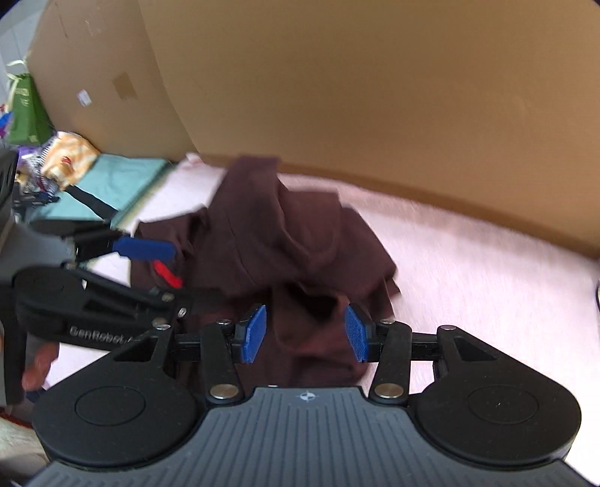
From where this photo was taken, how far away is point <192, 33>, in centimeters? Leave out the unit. 22.9
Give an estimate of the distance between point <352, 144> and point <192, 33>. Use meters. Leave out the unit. 0.230
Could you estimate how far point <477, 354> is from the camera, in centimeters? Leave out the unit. 7.4
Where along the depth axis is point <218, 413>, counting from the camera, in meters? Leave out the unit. 0.051
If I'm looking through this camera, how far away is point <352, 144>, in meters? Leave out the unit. 0.283
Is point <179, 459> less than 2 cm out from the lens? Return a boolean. false
